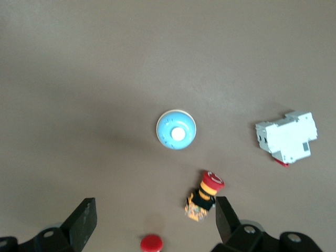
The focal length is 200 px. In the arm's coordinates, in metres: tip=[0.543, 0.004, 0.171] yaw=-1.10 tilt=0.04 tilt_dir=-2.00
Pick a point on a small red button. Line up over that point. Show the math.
Small red button: at (151, 243)
Where the gripper would land: (159, 147)
Offset right in the image ≈ -0.016 m
Offset up in the image ≈ -0.164 m
Image right, in the arm's axes = (cos(yaw), sin(yaw)) = (cos(-1.10), sin(-1.10)) = (0.454, -0.891)
Image up, in the arm's axes = (-sin(yaw), cos(yaw)) = (0.891, 0.454)
Move = offset right * image right + offset up * image up = -0.016 * (0.454, -0.891) + (-0.164) * (0.891, 0.454) = (-0.153, -0.060) m
Goal = tip + move = (0.543, 0.004) + (-0.153, -0.060) = (0.390, -0.056) m
Length of the move = sqrt((-0.153)^2 + (-0.060)^2) = 0.164 m
Lined up before moving (within 0.02 m)? 0.164 >= 0.02, so no
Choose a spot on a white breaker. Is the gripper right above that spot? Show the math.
White breaker: at (286, 136)
Where the gripper would land: (159, 147)
Offset right in the image ≈ 0.196 m
Offset up in the image ≈ 0.021 m
Image right, in the arm's axes = (cos(yaw), sin(yaw)) = (cos(-1.10), sin(-1.10)) = (0.454, -0.891)
Image up, in the arm's axes = (-sin(yaw), cos(yaw)) = (0.891, 0.454)
Move = offset right * image right + offset up * image up = 0.196 * (0.454, -0.891) + 0.021 * (0.891, 0.454) = (0.108, -0.165) m
Goal = tip + move = (0.543, 0.004) + (0.108, -0.165) = (0.651, -0.161) m
Length of the move = sqrt(0.108^2 + (-0.165)^2) = 0.197 m
Lined up (within 0.02 m)? 0.197 >= 0.02, so no
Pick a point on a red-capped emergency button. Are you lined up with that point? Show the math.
Red-capped emergency button: at (204, 194)
Where the gripper would land: (159, 147)
Offset right in the image ≈ 0.073 m
Offset up in the image ≈ -0.074 m
Image right, in the arm's axes = (cos(yaw), sin(yaw)) = (cos(-1.10), sin(-1.10)) = (0.454, -0.891)
Image up, in the arm's axes = (-sin(yaw), cos(yaw)) = (0.891, 0.454)
Move = offset right * image right + offset up * image up = 0.073 * (0.454, -0.891) + (-0.074) * (0.891, 0.454) = (-0.033, -0.099) m
Goal = tip + move = (0.543, 0.004) + (-0.033, -0.099) = (0.510, -0.095) m
Length of the move = sqrt((-0.033)^2 + (-0.099)^2) = 0.104 m
Lined up (within 0.02 m)? 0.104 >= 0.02, so no
